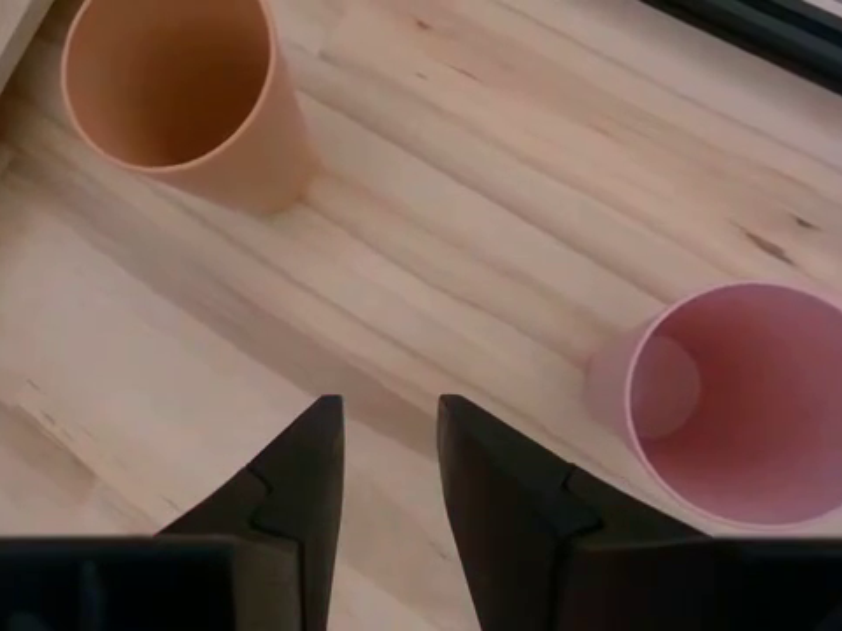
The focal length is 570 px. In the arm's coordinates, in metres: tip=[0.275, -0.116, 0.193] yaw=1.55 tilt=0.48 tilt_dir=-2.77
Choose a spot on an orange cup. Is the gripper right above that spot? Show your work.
Orange cup: at (178, 97)
Going straight down, the gripper lands at: (439, 385)
Gap right in the picture ~ -0.120 m
Gap up in the picture ~ 0.138 m
Picture right, in the arm's axes = (cos(yaw), sin(yaw)) = (cos(1.55), sin(1.55)) = (0.021, 1.000)
Picture up, in the arm's axes = (-sin(yaw), cos(yaw)) = (-1.000, 0.021)
Move = gap right * picture right + gap up * picture up = -0.120 * (0.021, 1.000) + 0.138 * (-1.000, 0.021) = (-0.141, -0.117) m
Target = tip + move = (0.275, -0.116) + (-0.141, -0.117) = (0.134, -0.233) m
Distance to move = sqrt((-0.141)**2 + (-0.117)**2) = 0.183 m
Lined up (within 0.02 m)? 0.183 >= 0.02, so no
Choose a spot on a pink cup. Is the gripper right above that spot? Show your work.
Pink cup: at (753, 404)
Going straight down, the gripper lands at: (439, 385)
Gap right in the picture ~ 0.136 m
Gap up in the picture ~ -0.005 m
Picture right, in the arm's axes = (cos(yaw), sin(yaw)) = (cos(1.55), sin(1.55)) = (0.021, 1.000)
Picture up, in the arm's axes = (-sin(yaw), cos(yaw)) = (-1.000, 0.021)
Move = gap right * picture right + gap up * picture up = 0.136 * (0.021, 1.000) + (-0.005) * (-1.000, 0.021) = (0.008, 0.136) m
Target = tip + move = (0.275, -0.116) + (0.008, 0.136) = (0.283, 0.020) m
Distance to move = sqrt(0.008**2 + 0.136**2) = 0.136 m
Lined up (within 0.02 m)? 0.136 >= 0.02, so no
